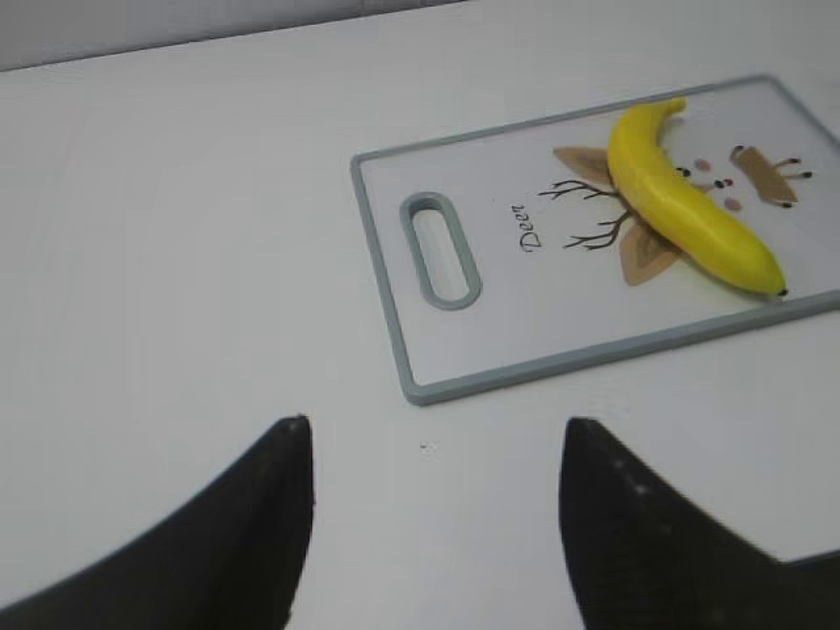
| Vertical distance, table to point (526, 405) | 0.0 centimetres |
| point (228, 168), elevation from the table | 0.0 centimetres |
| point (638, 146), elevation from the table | 3.9 centimetres |
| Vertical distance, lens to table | 34.7 centimetres |
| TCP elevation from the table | 23.2 centimetres |
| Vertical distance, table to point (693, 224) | 4.0 centimetres |
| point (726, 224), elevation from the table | 4.1 centimetres |
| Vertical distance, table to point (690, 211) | 4.2 centimetres |
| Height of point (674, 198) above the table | 4.2 centimetres |
